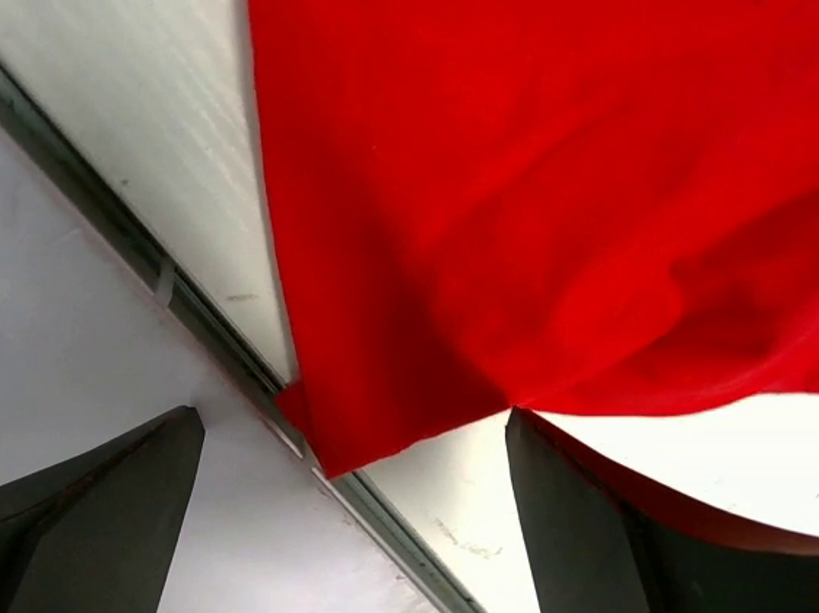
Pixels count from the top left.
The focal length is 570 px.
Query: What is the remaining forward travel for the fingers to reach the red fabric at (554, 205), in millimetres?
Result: 31 millimetres
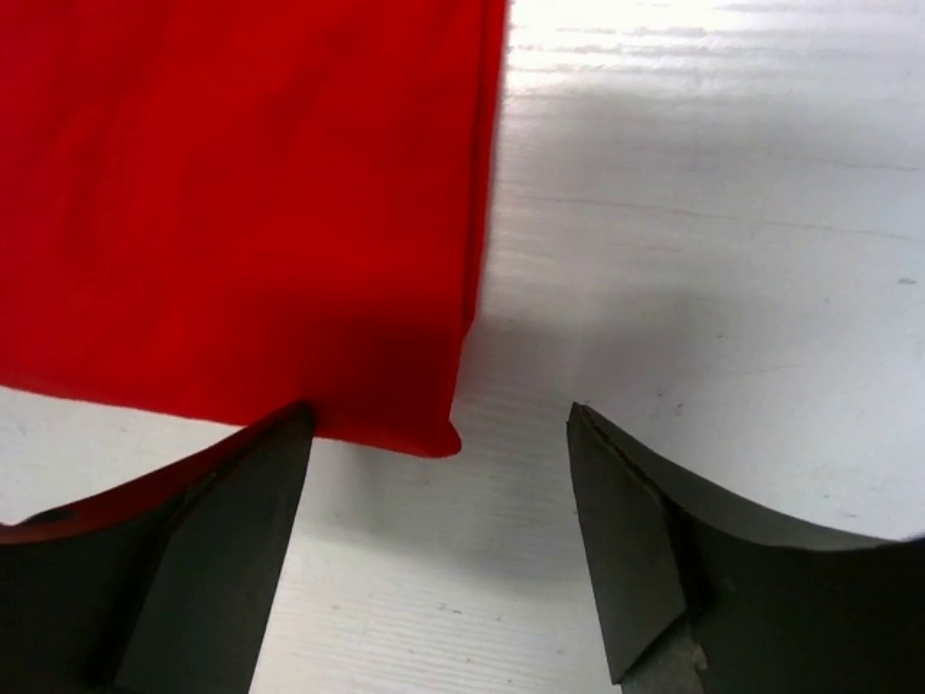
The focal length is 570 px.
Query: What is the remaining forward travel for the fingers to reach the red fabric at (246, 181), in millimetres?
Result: 38 millimetres
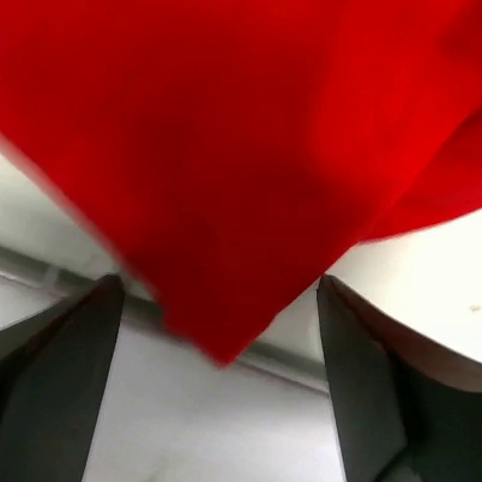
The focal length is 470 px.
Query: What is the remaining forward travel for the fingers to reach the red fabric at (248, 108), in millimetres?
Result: 16 millimetres
